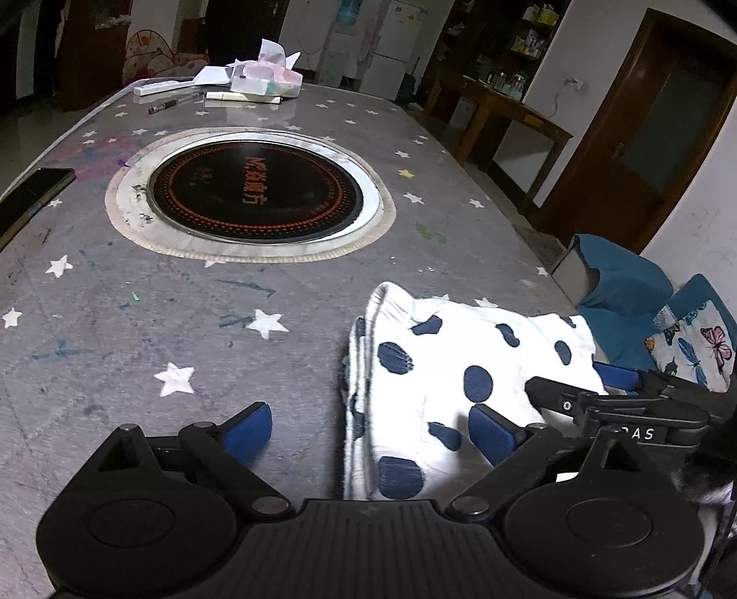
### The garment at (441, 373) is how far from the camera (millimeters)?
It's roughly 173mm from the lens.

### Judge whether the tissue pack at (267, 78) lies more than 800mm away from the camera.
No

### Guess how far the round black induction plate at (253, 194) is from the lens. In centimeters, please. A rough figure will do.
It's 31cm away.

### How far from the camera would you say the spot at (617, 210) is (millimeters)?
It's about 1779mm away.

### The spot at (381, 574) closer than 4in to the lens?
Yes

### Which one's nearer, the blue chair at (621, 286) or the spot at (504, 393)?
Going with the spot at (504, 393).

